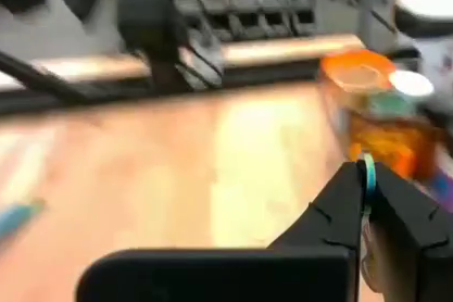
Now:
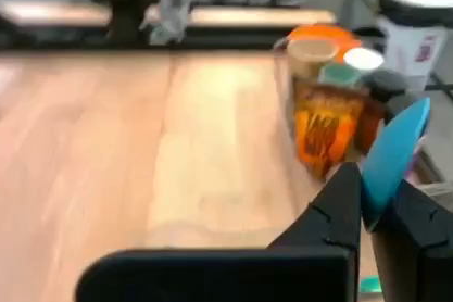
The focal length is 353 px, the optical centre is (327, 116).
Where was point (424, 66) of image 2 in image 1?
[448, 77]
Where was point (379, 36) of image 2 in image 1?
[414, 57]
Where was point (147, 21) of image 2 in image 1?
[184, 66]
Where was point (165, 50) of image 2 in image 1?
[204, 93]
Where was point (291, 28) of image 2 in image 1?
[322, 57]
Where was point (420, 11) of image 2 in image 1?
[441, 23]
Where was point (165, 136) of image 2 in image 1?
[218, 181]
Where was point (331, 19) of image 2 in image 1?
[358, 42]
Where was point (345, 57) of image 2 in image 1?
[394, 84]
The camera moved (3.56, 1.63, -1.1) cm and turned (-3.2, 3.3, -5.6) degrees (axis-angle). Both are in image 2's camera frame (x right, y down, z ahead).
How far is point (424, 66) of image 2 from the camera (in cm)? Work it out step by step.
Same point in image 1: (448, 77)
Lens distortion: small
Corrected for the turn = (448, 77) rotated by (3.2, -3.3, 5.6) degrees = (431, 69)
Parallax in x = 431 - 424 = 7 px, too small to triangulate
Estimated depth ≈ 200.3 cm
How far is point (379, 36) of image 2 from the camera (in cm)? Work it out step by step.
Same point in image 1: (414, 57)
Lens distortion: small
Corrected for the turn = (414, 57) rotated by (3.2, -3.3, 5.6) degrees = (400, 45)
Parallax in x = 400 - 379 = 21 px
Pixels from centre = 400 - 327 = 73 px
Depth = (focal length * move right - pixels from centre * move ahead) / parallax = (353 * 3.56 - 73 * (-1.1)) / 21 = (1256.68 - (-80.3)) / 21 = 1336.98 / 21 = 63.7 cm
